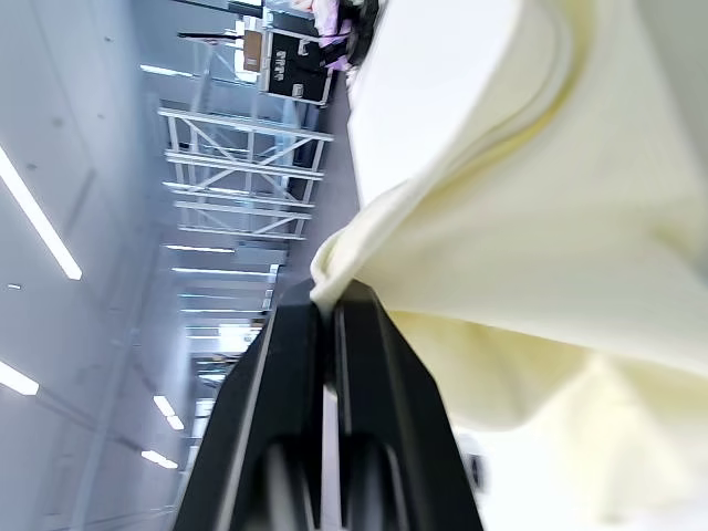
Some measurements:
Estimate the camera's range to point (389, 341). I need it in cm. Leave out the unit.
6.6
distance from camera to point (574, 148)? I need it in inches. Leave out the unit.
5.2
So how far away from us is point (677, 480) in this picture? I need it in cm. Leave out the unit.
17.1
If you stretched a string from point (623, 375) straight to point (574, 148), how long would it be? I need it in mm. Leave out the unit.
125
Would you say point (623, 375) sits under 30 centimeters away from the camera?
yes
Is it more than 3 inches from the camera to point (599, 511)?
yes
